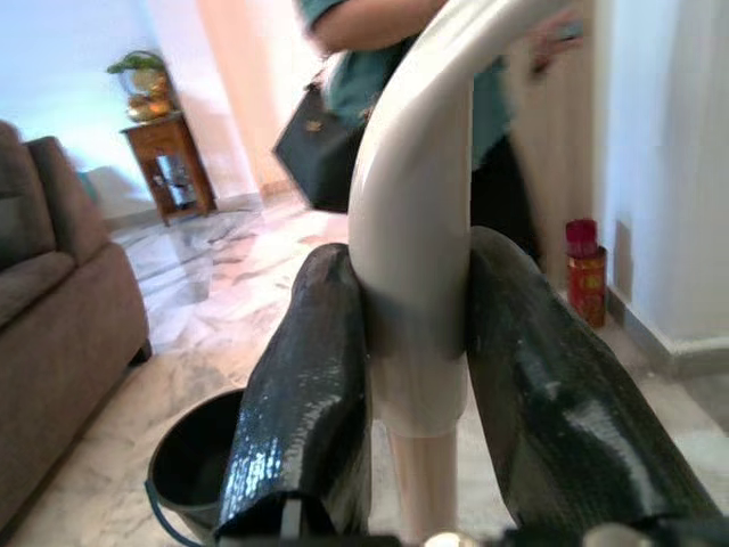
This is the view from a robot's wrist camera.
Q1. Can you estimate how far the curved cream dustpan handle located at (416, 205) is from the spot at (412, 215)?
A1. 0.2 cm

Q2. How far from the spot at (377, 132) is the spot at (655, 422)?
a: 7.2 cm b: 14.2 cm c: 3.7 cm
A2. a

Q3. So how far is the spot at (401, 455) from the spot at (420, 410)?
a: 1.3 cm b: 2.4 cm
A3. b

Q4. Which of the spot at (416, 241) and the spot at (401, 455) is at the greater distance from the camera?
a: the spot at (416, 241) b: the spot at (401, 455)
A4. b

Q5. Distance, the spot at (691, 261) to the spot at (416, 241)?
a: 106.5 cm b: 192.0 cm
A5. a

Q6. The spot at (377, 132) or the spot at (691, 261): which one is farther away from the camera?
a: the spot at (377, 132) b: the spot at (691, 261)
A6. b

